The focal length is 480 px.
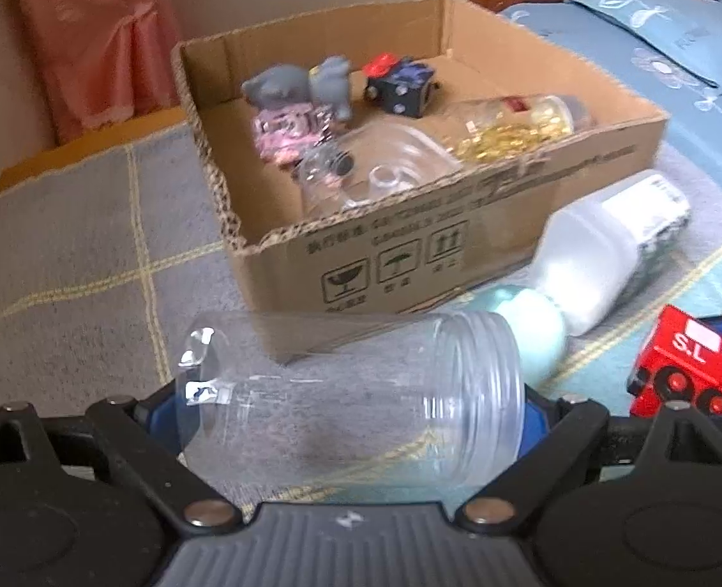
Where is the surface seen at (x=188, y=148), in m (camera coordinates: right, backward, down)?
(-0.130, -0.330, -0.108)

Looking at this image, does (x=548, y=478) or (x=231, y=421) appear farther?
(x=231, y=421)

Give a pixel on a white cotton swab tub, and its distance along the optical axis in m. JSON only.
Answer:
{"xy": [609, 252], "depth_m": 0.182}

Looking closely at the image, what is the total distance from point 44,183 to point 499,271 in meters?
0.34

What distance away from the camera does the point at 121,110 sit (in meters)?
0.59

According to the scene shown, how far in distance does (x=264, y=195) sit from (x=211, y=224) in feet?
0.12

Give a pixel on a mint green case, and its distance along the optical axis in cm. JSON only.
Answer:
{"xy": [533, 335], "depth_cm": 19.9}

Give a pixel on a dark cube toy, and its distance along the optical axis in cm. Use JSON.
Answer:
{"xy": [398, 87], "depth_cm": 31.0}

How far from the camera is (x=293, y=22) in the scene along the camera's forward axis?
330 mm

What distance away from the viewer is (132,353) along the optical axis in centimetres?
21.8

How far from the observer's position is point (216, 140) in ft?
1.03

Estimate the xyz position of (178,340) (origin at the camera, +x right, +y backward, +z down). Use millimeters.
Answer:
(-91, -225, 24)

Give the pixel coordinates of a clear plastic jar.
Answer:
(355, 391)

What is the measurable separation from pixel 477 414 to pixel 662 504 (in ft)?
0.19

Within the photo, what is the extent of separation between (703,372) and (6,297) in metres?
0.37

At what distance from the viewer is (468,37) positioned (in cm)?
36.6

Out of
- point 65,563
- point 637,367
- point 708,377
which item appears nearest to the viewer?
point 65,563

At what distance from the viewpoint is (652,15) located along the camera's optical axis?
28.88 inches

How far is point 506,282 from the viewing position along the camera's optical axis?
0.25 metres

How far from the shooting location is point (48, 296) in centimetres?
23.8

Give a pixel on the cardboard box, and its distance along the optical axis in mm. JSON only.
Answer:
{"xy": [481, 239], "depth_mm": 214}
